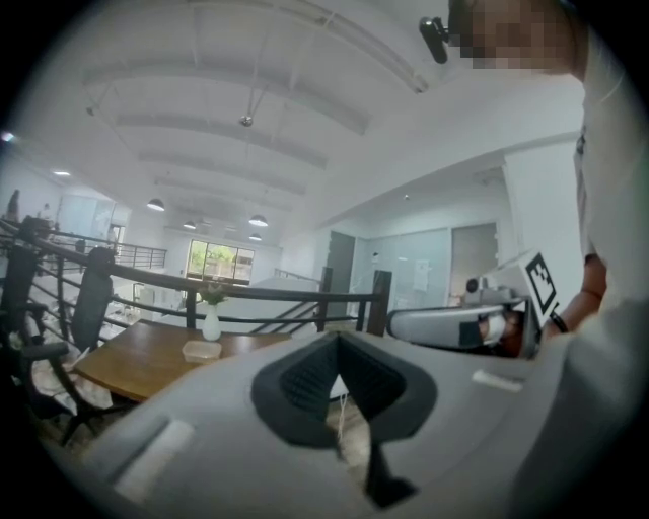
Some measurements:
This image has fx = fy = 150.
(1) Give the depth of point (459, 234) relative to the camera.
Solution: 283 cm.
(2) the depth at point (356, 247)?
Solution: 531 cm.
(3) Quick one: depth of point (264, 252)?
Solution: 747 cm.
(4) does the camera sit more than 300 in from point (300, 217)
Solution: No.
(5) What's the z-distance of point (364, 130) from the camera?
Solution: 244 cm.
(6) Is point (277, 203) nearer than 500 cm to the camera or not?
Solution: No.
